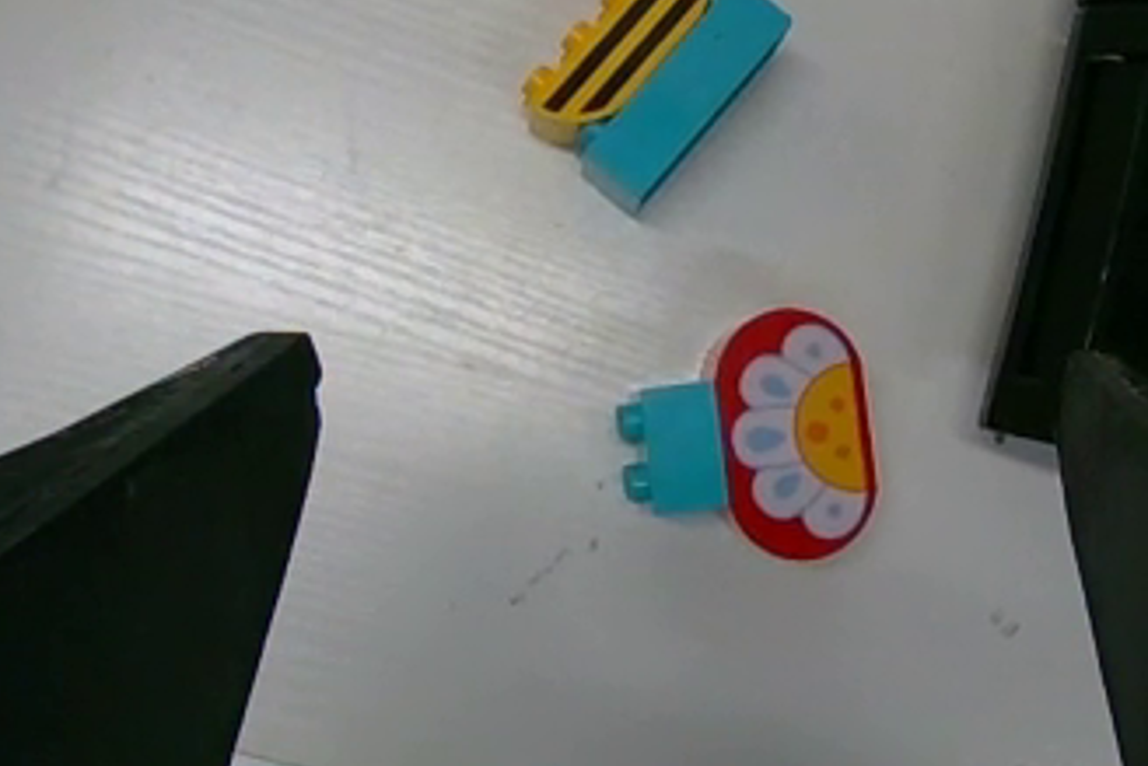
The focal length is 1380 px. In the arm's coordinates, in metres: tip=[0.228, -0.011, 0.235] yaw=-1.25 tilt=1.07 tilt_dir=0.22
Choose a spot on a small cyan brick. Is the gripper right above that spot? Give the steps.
Small cyan brick: pixel (663, 445)
Where the gripper would land: (569, 433)
Offset right in the image ≈ 0.021 m
Offset up in the image ≈ -0.003 m
Image right, in the arm's axes = (cos(yaw), sin(yaw)) = (cos(-1.25), sin(-1.25)) = (0.315, -0.949)
Image up, in the arm's axes = (-sin(yaw), cos(yaw)) = (0.949, 0.315)
Move = offset right × image right + offset up × image up = 0.021 × (0.315, -0.949) + (-0.003) × (0.949, 0.315) = (0.004, -0.021) m
Goal = tip + move = (0.228, -0.011) + (0.004, -0.021) = (0.232, -0.032) m
Length of the move = √(0.004² + (-0.021)²) = 0.021 m
Lined up (within 0.02 m)? 0.021 ≥ 0.02, so no
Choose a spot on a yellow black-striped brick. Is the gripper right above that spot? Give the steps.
Yellow black-striped brick: pixel (614, 29)
Where the gripper would land: (569, 433)
Offset right in the image ≈ 0.007 m
Offset up in the image ≈ 0.102 m
Image right, in the arm's axes = (cos(yaw), sin(yaw)) = (cos(-1.25), sin(-1.25)) = (0.315, -0.949)
Image up, in the arm's axes = (-sin(yaw), cos(yaw)) = (0.949, 0.315)
Move = offset right × image right + offset up × image up = 0.007 × (0.315, -0.949) + 0.102 × (0.949, 0.315) = (0.099, 0.025) m
Goal = tip + move = (0.228, -0.011) + (0.099, 0.025) = (0.327, 0.014) m
Length of the move = √(0.099² + 0.025²) = 0.102 m
Lined up (within 0.02 m)? 0.102 ≥ 0.02, so no
